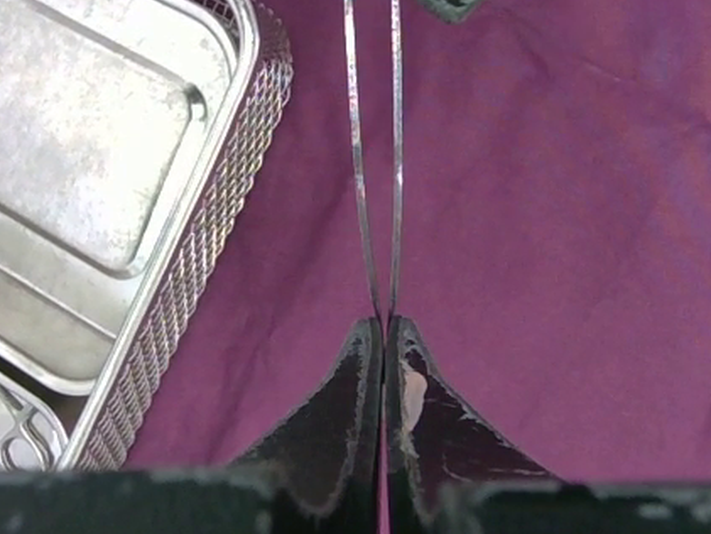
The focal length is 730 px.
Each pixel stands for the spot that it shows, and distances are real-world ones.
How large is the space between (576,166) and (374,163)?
80mm

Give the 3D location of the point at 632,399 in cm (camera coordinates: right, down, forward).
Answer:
(10.7, 5.1, 27.9)

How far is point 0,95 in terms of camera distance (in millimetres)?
332

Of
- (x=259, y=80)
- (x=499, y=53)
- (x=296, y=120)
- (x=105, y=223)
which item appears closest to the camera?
(x=259, y=80)

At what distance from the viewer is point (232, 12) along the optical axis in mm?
249

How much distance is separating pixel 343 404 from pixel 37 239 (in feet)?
0.924

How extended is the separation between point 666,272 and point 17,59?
288mm

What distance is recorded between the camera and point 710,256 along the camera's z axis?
26.3cm

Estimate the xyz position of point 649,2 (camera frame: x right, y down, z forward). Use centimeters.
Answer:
(10.7, -9.6, 25.7)

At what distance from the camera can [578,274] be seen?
0.278 meters

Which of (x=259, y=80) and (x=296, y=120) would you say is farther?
(x=296, y=120)

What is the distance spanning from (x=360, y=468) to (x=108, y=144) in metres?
0.274

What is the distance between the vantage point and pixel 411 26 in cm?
28.2

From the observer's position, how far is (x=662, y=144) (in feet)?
0.860

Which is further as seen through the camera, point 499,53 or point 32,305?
point 32,305

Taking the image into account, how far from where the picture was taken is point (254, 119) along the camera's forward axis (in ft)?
0.878

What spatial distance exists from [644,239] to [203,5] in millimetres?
180

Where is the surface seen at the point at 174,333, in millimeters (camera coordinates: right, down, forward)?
(-75, 28, 309)

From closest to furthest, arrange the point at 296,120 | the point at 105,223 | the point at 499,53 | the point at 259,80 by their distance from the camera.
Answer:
the point at 259,80 < the point at 499,53 < the point at 296,120 < the point at 105,223

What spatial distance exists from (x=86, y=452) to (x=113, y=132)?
5.21 inches

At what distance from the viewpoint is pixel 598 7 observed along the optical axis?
262mm

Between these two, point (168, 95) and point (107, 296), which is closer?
point (168, 95)

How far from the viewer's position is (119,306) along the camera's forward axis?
331 millimetres
